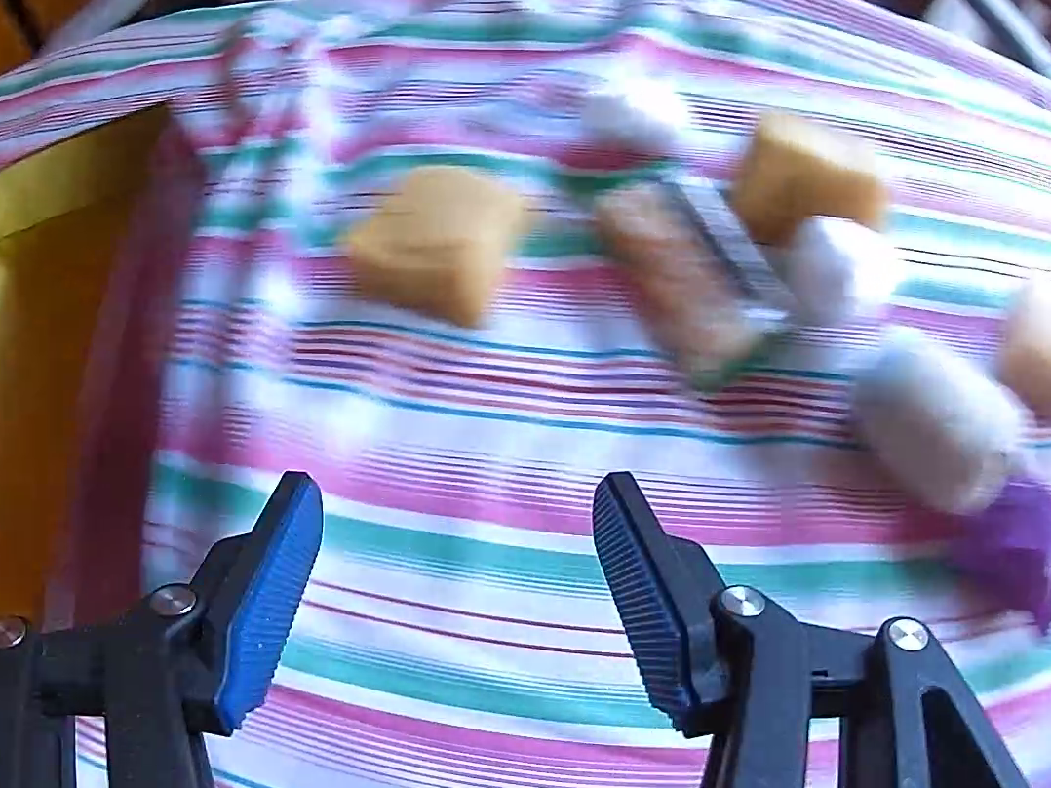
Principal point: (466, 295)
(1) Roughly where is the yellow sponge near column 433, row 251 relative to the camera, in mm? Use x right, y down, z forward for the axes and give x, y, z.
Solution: (-8, -26, 219)
